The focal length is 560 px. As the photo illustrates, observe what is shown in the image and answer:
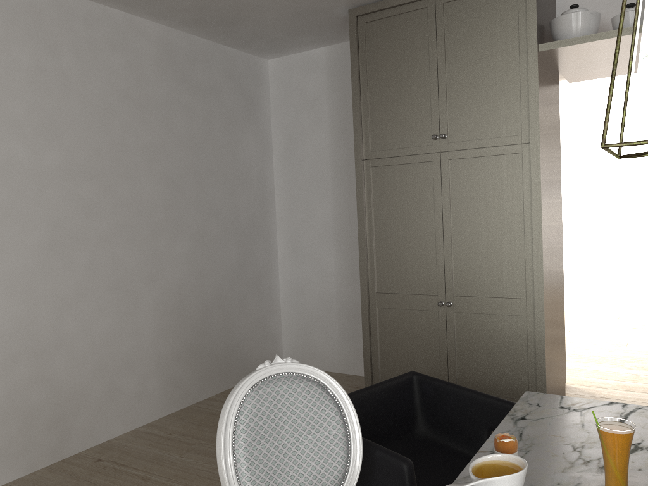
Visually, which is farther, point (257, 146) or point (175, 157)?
point (257, 146)

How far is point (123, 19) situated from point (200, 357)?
209 cm

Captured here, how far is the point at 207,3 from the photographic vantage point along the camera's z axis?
3.11m

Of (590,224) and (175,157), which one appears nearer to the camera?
(175,157)

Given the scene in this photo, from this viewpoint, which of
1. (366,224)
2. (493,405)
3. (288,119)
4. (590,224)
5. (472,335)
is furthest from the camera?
(590,224)

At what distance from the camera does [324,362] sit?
13.8 feet

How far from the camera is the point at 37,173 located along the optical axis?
2740mm

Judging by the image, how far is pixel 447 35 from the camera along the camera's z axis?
3.03 metres

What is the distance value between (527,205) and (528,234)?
0.15 meters

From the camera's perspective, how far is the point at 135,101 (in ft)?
10.6

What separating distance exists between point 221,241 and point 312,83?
1.33 m

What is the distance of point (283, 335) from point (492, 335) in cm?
186

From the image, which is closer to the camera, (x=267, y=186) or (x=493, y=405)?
(x=493, y=405)

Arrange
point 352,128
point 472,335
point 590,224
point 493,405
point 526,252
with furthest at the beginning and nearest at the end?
point 590,224 → point 352,128 → point 472,335 → point 526,252 → point 493,405

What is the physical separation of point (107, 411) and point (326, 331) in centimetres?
166

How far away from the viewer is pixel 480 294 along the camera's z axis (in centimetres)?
303

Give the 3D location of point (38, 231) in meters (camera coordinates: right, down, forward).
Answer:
(-1.39, -0.05, 2.74)

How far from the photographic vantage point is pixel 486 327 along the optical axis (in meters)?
3.02

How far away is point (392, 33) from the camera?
3.19 m

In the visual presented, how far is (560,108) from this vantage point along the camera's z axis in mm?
7787

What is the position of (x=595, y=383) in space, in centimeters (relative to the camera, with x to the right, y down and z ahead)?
(176, 91, 363)

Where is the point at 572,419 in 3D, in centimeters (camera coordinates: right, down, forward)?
(68, 49, 155)

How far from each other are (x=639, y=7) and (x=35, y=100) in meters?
2.61
